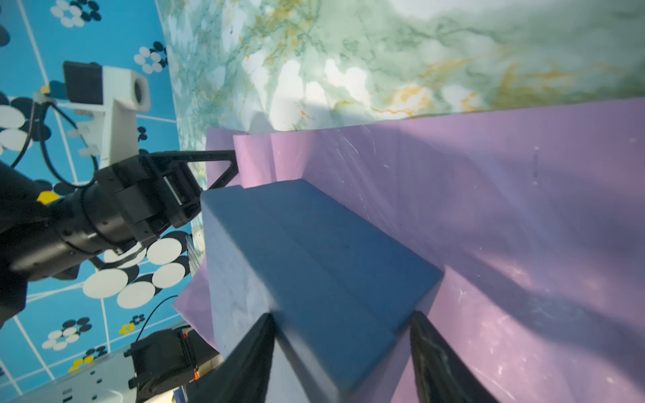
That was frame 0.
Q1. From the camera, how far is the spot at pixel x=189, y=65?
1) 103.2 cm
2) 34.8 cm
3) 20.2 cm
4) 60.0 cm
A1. 2) 34.8 cm

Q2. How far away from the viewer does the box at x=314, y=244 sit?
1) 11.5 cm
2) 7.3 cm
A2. 1) 11.5 cm

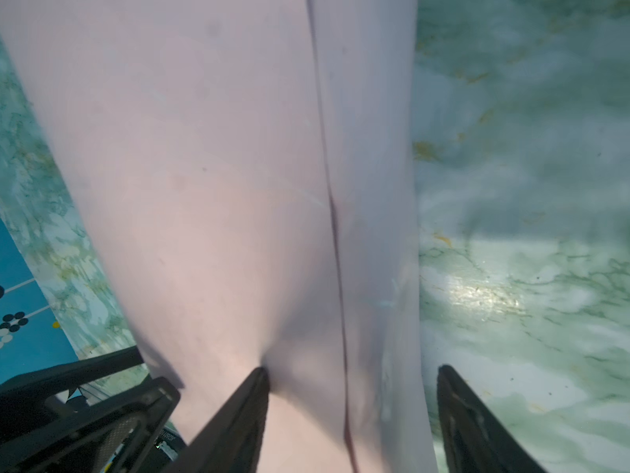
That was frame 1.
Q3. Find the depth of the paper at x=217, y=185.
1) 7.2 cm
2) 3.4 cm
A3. 1) 7.2 cm

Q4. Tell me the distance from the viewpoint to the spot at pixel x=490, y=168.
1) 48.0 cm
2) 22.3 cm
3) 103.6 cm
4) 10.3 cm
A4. 4) 10.3 cm

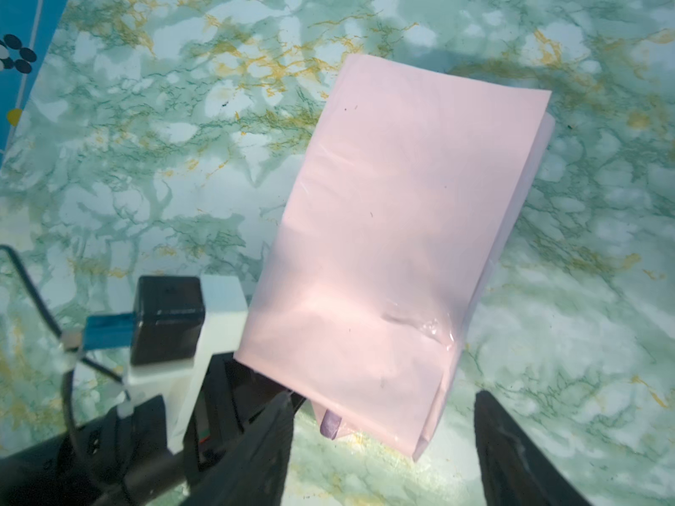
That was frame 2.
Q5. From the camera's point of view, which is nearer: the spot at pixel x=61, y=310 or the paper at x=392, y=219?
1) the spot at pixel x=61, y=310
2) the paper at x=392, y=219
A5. 2) the paper at x=392, y=219

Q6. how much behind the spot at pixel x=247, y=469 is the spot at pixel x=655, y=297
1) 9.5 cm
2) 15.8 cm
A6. 1) 9.5 cm

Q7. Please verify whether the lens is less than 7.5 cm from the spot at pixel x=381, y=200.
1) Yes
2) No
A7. 2) No

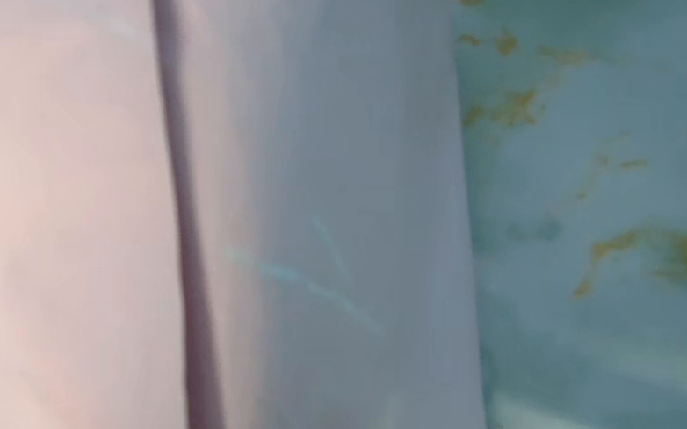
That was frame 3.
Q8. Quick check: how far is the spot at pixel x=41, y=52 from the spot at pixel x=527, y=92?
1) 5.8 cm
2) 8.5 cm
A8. 2) 8.5 cm

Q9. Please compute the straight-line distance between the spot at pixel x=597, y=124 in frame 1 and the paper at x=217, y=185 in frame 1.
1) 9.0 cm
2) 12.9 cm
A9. 2) 12.9 cm

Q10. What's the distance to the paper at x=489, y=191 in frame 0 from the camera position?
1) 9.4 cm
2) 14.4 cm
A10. 1) 9.4 cm

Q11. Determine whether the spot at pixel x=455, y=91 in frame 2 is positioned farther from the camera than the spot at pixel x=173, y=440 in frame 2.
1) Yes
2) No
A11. 2) No

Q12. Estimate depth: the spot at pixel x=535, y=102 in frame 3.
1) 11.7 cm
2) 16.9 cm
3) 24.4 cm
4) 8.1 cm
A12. 1) 11.7 cm

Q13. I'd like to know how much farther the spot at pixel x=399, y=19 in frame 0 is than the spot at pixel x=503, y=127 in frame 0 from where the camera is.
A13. 2.1 cm.

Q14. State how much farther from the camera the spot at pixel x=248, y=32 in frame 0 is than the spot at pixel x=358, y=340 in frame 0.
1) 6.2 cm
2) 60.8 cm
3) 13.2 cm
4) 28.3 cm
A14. 3) 13.2 cm

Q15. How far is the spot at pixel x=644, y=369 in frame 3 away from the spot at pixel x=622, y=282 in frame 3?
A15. 1.6 cm.

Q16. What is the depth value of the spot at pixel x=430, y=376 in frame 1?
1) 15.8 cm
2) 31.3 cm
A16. 1) 15.8 cm

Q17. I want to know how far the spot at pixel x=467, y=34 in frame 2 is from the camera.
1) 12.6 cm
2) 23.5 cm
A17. 2) 23.5 cm

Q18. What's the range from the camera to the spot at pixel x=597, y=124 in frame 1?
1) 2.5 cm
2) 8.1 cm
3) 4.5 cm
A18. 2) 8.1 cm

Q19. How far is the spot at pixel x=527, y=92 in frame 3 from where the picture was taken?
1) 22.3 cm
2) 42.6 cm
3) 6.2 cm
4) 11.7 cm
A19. 4) 11.7 cm

